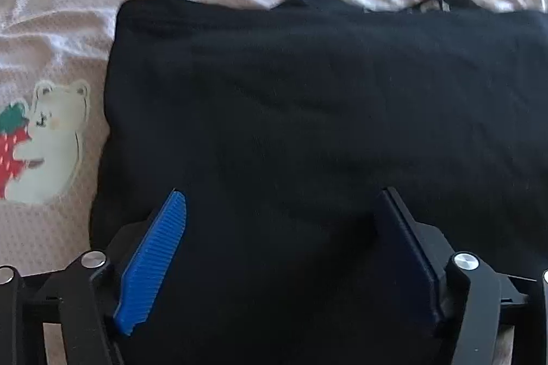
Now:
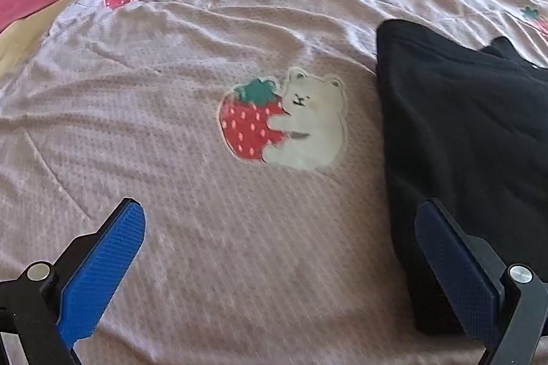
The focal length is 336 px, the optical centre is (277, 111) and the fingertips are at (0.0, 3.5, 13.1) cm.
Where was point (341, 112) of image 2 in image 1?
[80, 126]
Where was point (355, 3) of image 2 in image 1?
out of view
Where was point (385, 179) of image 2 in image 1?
[91, 207]
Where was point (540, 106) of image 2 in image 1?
[350, 66]
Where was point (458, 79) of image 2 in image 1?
[217, 55]
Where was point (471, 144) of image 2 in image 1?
[214, 144]
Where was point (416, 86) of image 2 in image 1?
[143, 78]
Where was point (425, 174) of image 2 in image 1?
[124, 195]
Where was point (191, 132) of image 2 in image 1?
out of view
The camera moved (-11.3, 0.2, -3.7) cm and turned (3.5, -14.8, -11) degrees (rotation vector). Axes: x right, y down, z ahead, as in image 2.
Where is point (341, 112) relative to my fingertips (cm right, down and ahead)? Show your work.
Same point in image 1: (80, 126)
Lens distortion: too large to triangulate
Depth ≈ 23.1 cm
Right of the camera = (x - centre x) × depth / focal length = (341 - 277) × 23.1 / 336 = 4.4 cm
Down from the camera = (y - centre y) × depth / focal length = (112 - 111) × 23.1 / 336 = 0.1 cm
Offset = (right, down, depth) - fingertips = (4.4, 0.1, 23.1) - (0.0, 3.5, 13.1) = (4.4, -3.4, 10.0) cm
Between the fingers? no
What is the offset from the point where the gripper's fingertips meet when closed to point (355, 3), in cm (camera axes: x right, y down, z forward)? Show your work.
Same point in image 1: out of view, so can't triangulate
Depth ≈ 32.4 cm
Right of the camera ≈ 8.0 cm
Down from the camera ≈ -11.1 cm
Offset = (right, down, depth) - fingertips = (8.0, -11.1, 32.4) - (0.0, 3.5, 13.1) = (8.0, -14.6, 19.3) cm
Between the fingers? no
